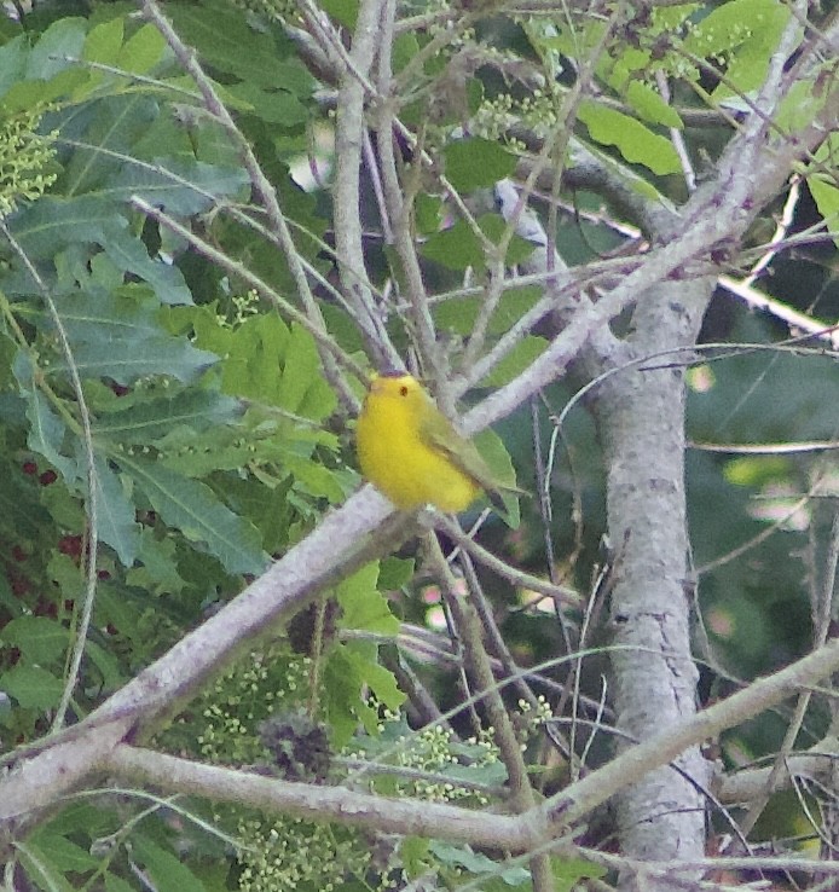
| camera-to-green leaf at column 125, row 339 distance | 111.4 cm |
